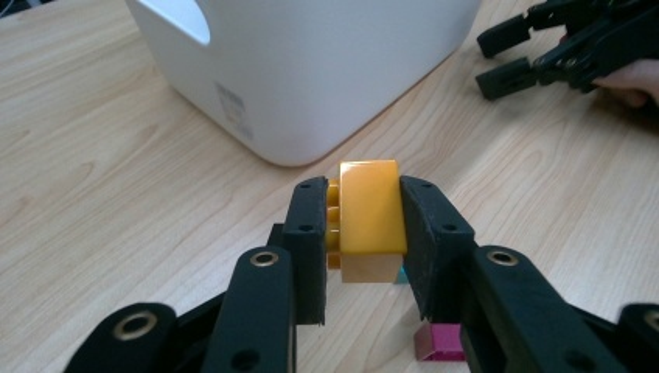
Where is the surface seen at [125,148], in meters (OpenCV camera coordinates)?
(-0.147, -0.028, 0.242)

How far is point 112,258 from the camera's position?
0.640ft

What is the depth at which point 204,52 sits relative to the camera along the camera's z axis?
6.87 inches

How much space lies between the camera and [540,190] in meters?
0.23

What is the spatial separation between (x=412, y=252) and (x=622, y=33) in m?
0.23

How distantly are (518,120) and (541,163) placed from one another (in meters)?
0.04

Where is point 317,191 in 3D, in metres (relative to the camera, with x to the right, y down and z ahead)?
(-0.003, 0.001, 0.096)

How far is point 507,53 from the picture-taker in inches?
12.65

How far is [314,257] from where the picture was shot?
7.6 cm

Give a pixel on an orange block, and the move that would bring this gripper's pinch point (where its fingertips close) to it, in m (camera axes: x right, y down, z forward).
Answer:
[372, 209], offset (0.002, -0.001, -0.017)

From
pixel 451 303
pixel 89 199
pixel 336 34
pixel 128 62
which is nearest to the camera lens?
pixel 451 303

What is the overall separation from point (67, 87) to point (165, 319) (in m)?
0.31

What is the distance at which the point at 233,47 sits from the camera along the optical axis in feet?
0.51

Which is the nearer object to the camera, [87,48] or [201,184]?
[201,184]

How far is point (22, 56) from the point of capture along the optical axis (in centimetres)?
29.8

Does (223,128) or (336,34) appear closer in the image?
(336,34)

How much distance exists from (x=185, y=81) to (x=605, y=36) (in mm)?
274

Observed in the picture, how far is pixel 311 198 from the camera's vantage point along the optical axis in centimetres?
9.2
